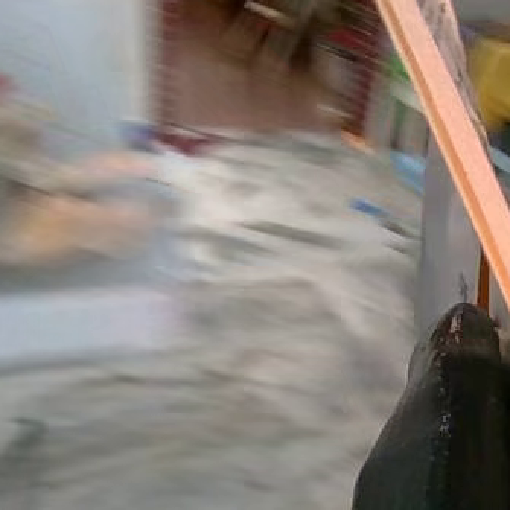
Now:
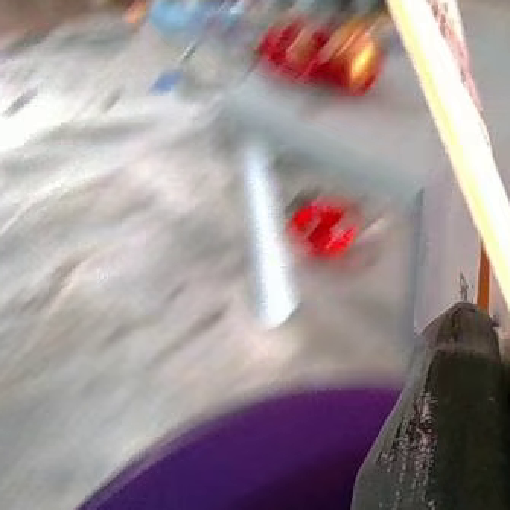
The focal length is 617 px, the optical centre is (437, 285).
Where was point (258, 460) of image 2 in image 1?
out of view
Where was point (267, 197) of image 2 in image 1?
hidden
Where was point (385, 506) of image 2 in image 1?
on the gripper
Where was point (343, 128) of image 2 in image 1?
out of view
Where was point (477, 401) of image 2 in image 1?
on the gripper
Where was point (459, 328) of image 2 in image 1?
on the gripper
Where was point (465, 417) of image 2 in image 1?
on the gripper
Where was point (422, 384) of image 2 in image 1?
on the gripper
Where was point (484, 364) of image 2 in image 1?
on the gripper
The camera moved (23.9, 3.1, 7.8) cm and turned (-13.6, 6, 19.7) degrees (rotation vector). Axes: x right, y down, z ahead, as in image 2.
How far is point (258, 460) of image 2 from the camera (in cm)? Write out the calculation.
In image 1: out of view, so can't triangulate
Depth ≈ 34.5 cm
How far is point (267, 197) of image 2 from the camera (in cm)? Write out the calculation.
In image 1: hidden, so can't triangulate
Depth ≈ 103.3 cm
